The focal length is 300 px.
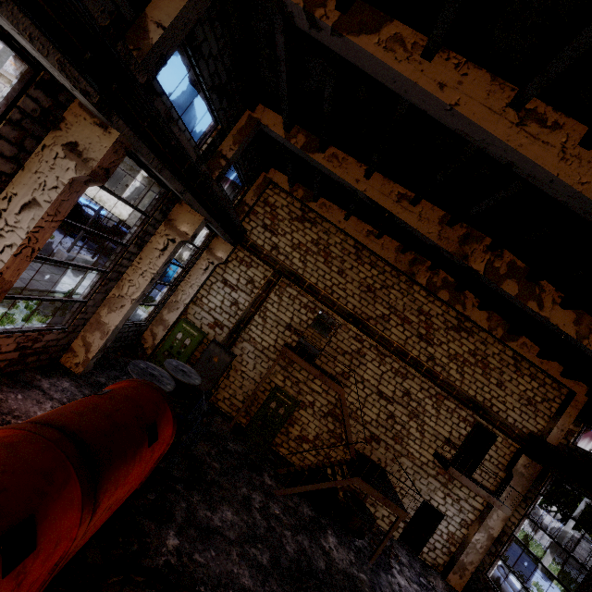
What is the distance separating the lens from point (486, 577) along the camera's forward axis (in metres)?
12.3

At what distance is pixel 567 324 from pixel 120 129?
12.7 meters

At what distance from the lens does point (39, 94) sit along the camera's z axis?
4.62 m

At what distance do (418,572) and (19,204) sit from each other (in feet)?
58.0

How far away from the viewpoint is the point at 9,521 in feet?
10.8

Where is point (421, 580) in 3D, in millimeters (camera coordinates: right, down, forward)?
(4952, 11238, 11695)

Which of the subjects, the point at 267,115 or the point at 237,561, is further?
the point at 267,115

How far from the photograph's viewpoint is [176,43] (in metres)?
5.50

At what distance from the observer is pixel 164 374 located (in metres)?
9.91

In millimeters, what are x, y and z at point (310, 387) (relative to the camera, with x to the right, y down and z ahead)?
(670, 4256, 13828)

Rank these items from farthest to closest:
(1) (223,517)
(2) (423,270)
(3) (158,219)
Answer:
(2) (423,270) > (3) (158,219) > (1) (223,517)

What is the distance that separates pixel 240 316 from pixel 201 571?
906 centimetres

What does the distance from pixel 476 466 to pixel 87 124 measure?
1819 cm

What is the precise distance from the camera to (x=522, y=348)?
1342 centimetres

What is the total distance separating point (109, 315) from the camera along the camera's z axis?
9.40 m

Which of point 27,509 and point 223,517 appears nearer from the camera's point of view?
point 27,509

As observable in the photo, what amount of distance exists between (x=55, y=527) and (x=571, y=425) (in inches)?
717

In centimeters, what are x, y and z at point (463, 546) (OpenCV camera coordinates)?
(745, 1110, 1313)

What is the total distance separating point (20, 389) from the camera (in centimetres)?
745

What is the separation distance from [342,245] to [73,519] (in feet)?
41.6

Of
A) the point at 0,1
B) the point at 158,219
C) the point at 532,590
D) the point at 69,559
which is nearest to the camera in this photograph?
the point at 0,1

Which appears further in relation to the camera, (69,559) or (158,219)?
(158,219)

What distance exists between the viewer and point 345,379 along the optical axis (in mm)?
13828
